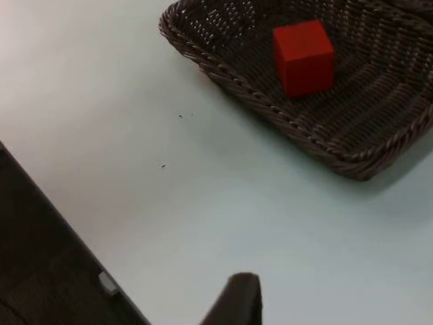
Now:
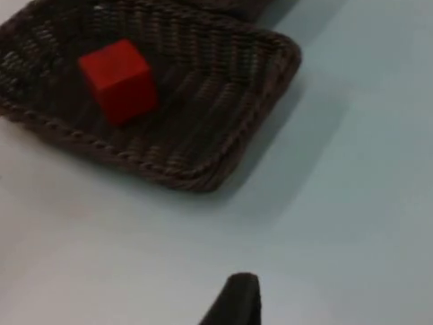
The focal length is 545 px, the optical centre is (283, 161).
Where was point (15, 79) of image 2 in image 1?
[213, 35]
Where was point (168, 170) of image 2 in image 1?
[329, 148]
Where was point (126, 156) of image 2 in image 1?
[296, 126]
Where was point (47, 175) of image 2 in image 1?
[220, 126]
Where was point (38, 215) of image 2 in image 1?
[205, 158]
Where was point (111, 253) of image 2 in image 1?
[258, 210]
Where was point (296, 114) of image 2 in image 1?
out of view
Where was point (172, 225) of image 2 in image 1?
[317, 201]
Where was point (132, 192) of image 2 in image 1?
[288, 161]
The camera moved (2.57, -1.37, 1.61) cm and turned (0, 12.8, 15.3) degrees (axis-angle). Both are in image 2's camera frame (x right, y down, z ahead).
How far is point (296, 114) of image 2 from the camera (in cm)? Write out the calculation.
In image 1: out of view, so can't triangulate
Depth: about 54.0 cm
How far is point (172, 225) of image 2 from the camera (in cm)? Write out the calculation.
In image 1: (317, 201)
Lens distortion: small
With the camera's turn undone = (317, 201) rotated by (0, -12.8, -15.3) degrees = (205, 207)
Parallax in x = 205 - 172 = 33 px
Pixels from centre = 205 - 283 = -78 px
Depth = (focal length * move right - pixels from centre * move ahead) / parallax = (545 * 2.57 - (-78) * 1.61) / 33 = (1400.65 - (-125.58)) / 33 = 1526.23 / 33 = 46.2 cm
